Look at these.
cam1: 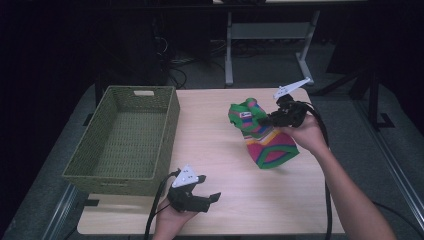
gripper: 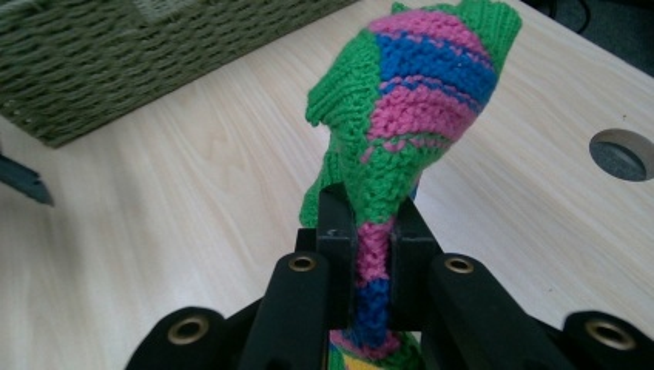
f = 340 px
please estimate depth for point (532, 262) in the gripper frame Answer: approximately 23.0 centimeters
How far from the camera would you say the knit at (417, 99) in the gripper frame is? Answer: approximately 8.1 centimeters
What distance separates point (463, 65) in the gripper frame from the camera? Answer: approximately 8.2 centimeters
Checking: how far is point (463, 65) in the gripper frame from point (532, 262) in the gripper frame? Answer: approximately 20.1 centimeters
